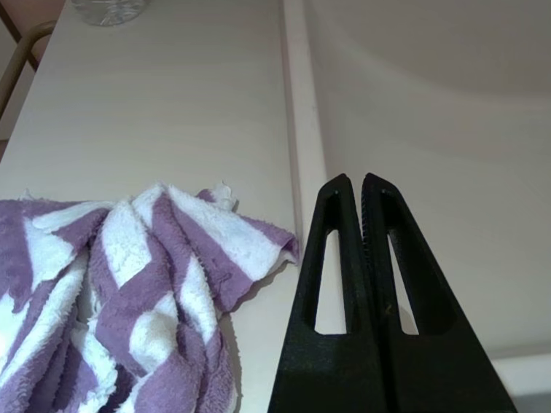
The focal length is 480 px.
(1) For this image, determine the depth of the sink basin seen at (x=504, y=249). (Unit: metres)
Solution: 0.340 metres
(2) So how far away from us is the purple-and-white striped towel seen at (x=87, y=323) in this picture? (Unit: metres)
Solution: 0.248 metres
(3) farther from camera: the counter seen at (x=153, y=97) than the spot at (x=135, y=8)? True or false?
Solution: false
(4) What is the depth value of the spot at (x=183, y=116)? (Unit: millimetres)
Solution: 386 millimetres
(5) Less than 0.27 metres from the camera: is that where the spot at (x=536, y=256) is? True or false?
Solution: false
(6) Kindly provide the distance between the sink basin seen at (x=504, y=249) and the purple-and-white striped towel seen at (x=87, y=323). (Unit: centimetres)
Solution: 28.2 centimetres
